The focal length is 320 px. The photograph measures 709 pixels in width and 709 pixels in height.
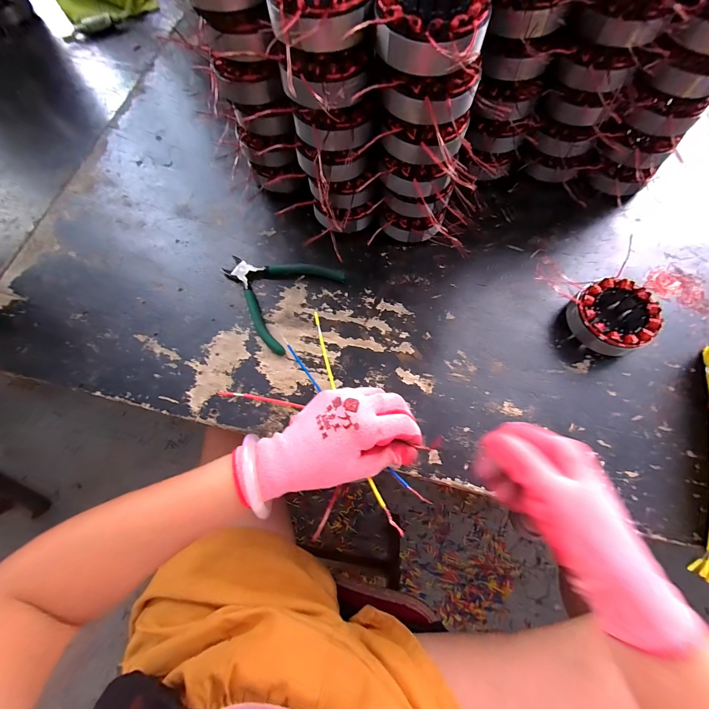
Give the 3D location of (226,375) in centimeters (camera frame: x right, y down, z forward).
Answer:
(-14.6, 2.4, 36.8)

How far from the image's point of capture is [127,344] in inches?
14.91

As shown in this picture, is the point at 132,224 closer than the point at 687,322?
No

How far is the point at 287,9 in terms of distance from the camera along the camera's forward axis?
0.24 m

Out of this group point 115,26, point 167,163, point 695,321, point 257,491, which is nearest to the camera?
point 257,491

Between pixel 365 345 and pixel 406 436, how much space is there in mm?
144

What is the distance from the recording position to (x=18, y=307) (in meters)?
0.40

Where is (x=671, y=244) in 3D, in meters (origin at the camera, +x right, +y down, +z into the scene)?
(0.420, -0.147, 0.427)

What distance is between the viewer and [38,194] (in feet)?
1.52

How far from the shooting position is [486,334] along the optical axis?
39.4 centimetres

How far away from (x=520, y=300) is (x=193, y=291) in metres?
0.41

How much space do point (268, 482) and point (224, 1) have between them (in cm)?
41.5

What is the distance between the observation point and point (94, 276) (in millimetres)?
409

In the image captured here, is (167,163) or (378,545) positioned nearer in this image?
(167,163)

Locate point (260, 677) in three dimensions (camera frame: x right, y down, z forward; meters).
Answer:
(-0.085, 0.292, 0.290)

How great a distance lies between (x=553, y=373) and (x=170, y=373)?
44.3cm

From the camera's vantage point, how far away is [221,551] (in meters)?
0.37

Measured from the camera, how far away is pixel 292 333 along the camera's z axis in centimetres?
38.9

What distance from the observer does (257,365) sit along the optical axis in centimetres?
37.5

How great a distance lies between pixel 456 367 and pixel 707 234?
1.306 feet

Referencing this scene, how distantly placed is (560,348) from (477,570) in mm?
663

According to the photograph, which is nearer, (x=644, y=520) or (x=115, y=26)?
(x=644, y=520)

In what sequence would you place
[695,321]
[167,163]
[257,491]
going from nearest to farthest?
[257,491], [695,321], [167,163]
